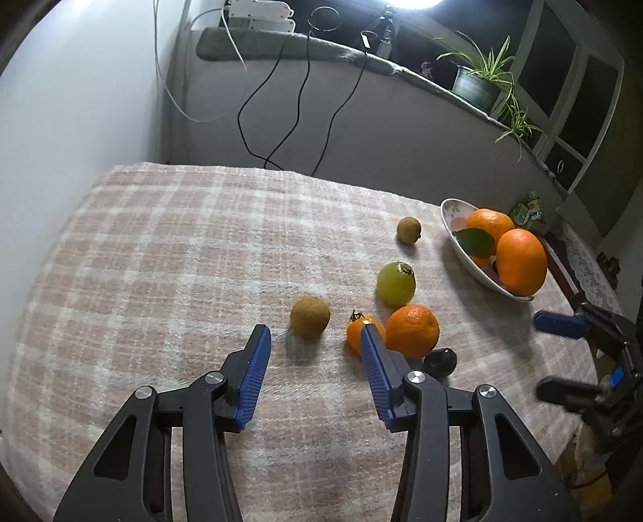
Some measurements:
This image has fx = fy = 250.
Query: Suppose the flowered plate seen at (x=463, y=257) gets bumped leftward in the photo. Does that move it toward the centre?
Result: yes
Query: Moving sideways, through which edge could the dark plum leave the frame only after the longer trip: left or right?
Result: left
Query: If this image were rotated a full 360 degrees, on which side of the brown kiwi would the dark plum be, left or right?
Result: right
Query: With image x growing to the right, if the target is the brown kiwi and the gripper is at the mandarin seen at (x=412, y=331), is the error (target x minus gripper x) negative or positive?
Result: negative
